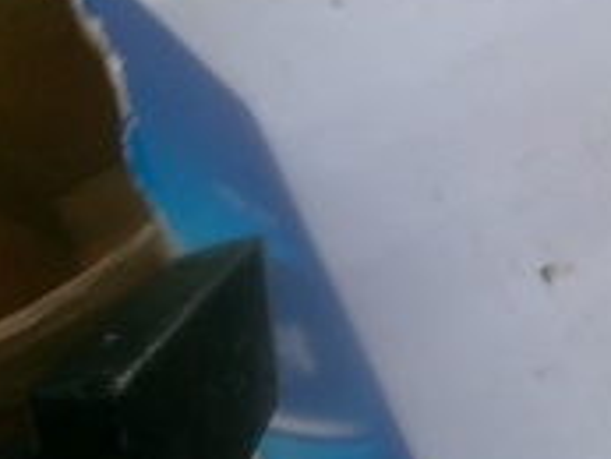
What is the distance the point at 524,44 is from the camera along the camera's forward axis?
0.330 m

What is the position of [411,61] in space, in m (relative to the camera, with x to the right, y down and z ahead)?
(0.048, -0.075, 0.343)

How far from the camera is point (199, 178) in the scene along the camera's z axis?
22.6 centimetres

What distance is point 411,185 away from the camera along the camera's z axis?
33.5cm

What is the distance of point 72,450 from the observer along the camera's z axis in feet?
0.238

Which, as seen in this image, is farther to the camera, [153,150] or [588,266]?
[588,266]

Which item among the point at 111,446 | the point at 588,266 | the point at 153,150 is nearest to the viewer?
the point at 111,446

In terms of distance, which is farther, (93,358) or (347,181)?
(347,181)

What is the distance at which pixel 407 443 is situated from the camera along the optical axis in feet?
1.043

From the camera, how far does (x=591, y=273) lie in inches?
12.08

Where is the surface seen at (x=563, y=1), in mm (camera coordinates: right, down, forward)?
(114, -102, 328)

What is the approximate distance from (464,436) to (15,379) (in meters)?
0.175

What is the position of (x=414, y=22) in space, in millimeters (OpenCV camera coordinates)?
(50, -93, 345)

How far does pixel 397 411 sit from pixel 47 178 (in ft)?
0.579

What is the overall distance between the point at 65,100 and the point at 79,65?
22mm

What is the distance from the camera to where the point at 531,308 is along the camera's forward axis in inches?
12.28

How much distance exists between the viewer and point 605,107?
1.035 ft

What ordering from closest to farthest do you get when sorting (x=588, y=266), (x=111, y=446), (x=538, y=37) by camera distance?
(x=111, y=446), (x=588, y=266), (x=538, y=37)

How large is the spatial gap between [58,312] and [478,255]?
0.608ft

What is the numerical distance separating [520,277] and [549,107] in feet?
0.248

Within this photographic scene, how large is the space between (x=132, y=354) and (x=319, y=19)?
302 millimetres

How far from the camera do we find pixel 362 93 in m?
0.347
